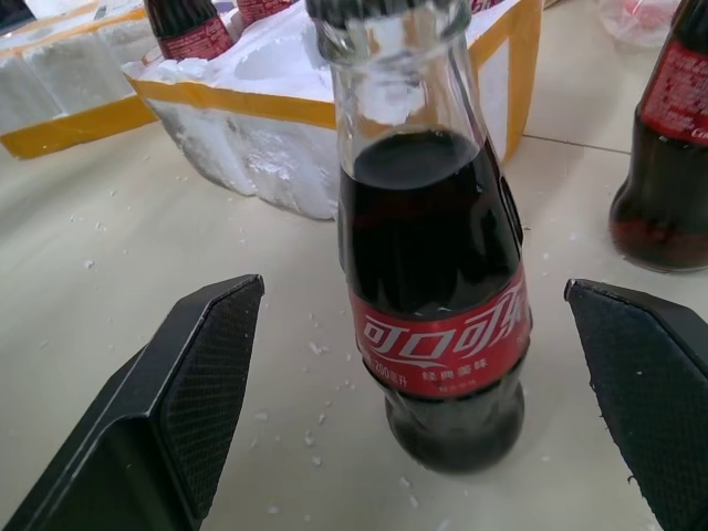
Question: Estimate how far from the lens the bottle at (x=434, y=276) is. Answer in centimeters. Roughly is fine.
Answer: 11 centimeters

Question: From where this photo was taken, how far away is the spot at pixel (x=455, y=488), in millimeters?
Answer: 170 millimeters

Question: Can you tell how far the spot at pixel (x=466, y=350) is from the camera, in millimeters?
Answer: 117 millimeters

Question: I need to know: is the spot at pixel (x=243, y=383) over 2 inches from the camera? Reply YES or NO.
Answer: YES

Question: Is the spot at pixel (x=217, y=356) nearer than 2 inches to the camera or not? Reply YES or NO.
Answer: NO

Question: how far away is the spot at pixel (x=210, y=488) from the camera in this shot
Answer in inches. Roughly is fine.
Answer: 3 inches

